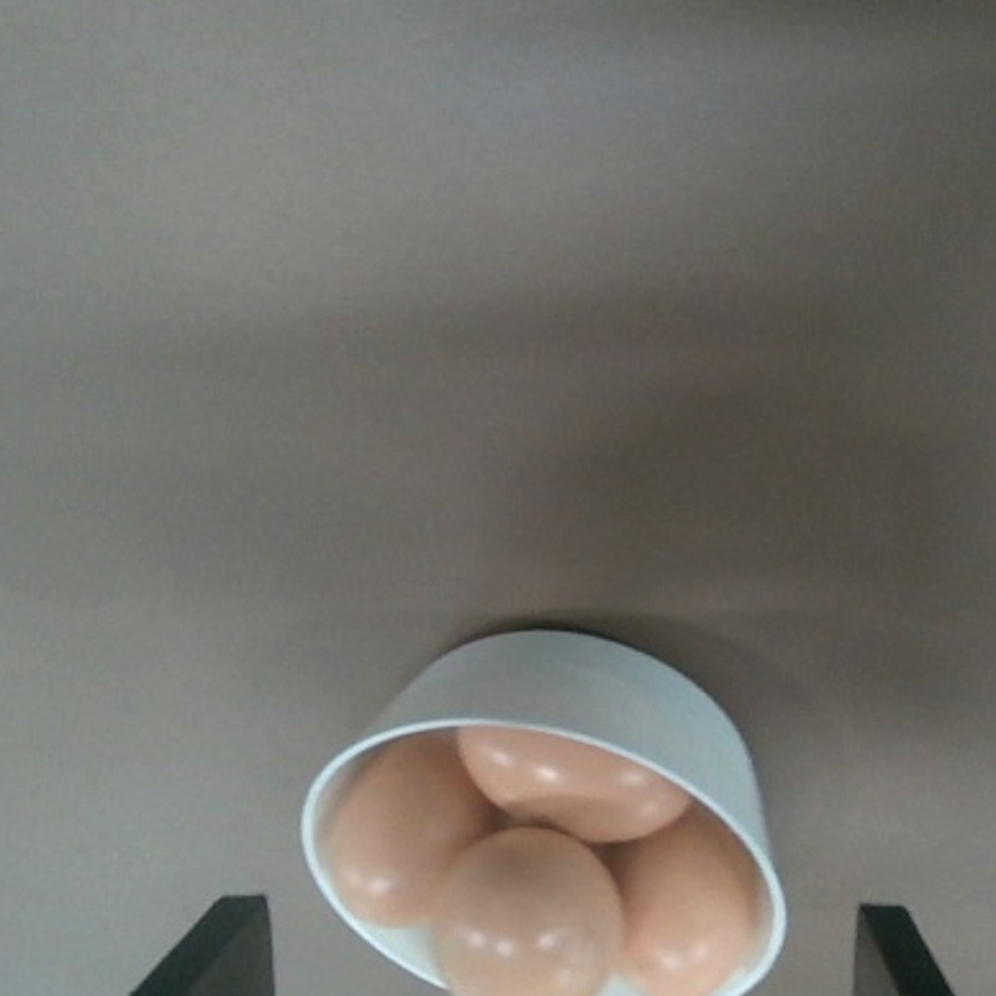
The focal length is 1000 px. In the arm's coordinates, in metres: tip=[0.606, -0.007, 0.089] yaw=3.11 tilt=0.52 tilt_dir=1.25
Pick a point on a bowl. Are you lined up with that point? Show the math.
Bowl: at (583, 686)
Going straight down, the gripper lands at: (651, 592)
Offset right in the image: about -0.012 m
Offset up in the image: about -0.007 m
Image right, in the arm's axes = (cos(yaw), sin(yaw)) = (cos(3.11), sin(3.11)) = (-1.000, 0.032)
Image up, in the arm's axes = (-sin(yaw), cos(yaw)) = (-0.032, -1.000)
Move = offset right * image right + offset up * image up = -0.012 * (-1.000, 0.032) + (-0.007) * (-0.032, -1.000) = (0.012, 0.007) m
Target = tip + move = (0.606, -0.007) + (0.012, 0.007) = (0.618, 0.000) m
Length of the move = sqrt(0.012^2 + 0.007^2) = 0.014 m
Lined up (within 0.02 m)? 0.014 < 0.02, so yes
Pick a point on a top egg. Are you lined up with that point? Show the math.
Top egg: at (524, 925)
Going straight down, the gripper lands at: (651, 592)
Offset right in the image: about -0.017 m
Offset up in the image: about -0.039 m
Image right, in the arm's axes = (cos(yaw), sin(yaw)) = (cos(3.11), sin(3.11)) = (-1.000, 0.032)
Image up, in the arm's axes = (-sin(yaw), cos(yaw)) = (-0.032, -1.000)
Move = offset right * image right + offset up * image up = -0.017 * (-1.000, 0.032) + (-0.039) * (-0.032, -1.000) = (0.018, 0.038) m
Target = tip + move = (0.606, -0.007) + (0.018, 0.038) = (0.624, 0.031) m
Length of the move = sqrt(0.018^2 + 0.038^2) = 0.042 m
Lined up (within 0.02 m)? 0.042 >= 0.02, so no
